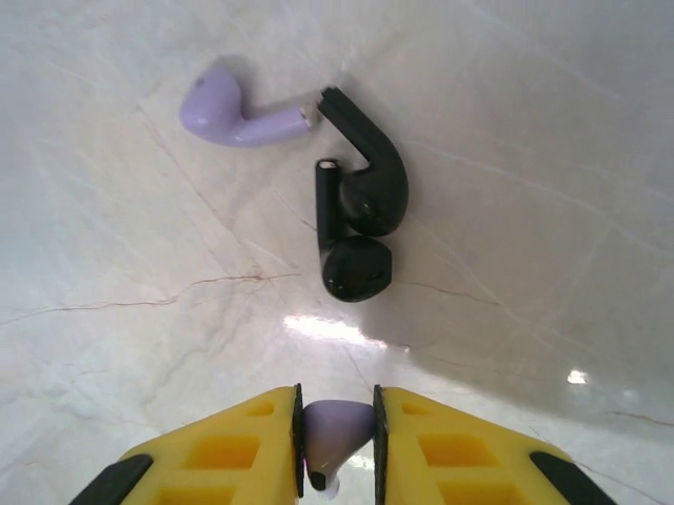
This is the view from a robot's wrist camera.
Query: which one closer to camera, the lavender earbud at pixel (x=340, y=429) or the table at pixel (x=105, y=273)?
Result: the lavender earbud
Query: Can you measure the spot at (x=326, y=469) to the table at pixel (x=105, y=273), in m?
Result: 0.106 m
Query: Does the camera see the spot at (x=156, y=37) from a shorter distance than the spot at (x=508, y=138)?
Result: nope
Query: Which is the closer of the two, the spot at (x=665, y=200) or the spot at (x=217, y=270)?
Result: the spot at (x=665, y=200)
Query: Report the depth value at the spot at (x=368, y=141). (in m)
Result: 0.085 m
